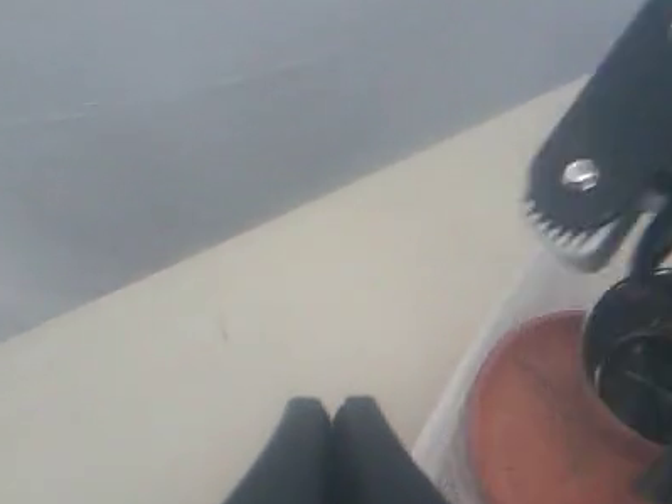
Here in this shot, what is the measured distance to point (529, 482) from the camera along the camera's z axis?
1.244 ft

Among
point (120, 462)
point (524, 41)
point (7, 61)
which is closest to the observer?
point (120, 462)

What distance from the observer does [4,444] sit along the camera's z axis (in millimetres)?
509

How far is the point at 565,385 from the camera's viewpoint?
411mm

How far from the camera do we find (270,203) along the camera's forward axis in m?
0.96

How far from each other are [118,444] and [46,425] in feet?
0.17

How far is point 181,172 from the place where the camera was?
0.87 metres

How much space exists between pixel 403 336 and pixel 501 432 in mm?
141

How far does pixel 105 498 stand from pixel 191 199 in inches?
18.52

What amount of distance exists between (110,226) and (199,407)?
415 millimetres

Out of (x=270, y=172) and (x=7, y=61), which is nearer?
(x=7, y=61)

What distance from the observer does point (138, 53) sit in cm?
74.9

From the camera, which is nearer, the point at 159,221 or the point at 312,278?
the point at 312,278

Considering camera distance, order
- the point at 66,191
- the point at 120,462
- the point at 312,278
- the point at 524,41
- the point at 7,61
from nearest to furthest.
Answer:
the point at 120,462 < the point at 312,278 < the point at 7,61 < the point at 66,191 < the point at 524,41

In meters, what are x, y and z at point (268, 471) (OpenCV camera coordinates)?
(-0.008, 0.024, 0.092)

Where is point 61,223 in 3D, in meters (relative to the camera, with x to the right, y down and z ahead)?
(-0.278, -0.029, 0.842)

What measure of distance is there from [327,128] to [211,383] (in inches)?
18.21

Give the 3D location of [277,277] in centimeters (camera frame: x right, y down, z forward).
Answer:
(-4.1, 1.8, 57.6)

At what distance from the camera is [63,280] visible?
0.90m

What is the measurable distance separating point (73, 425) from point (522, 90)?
717 millimetres

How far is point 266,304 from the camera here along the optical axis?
560 mm

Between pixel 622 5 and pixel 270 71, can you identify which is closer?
pixel 270 71

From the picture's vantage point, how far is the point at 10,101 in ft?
2.38
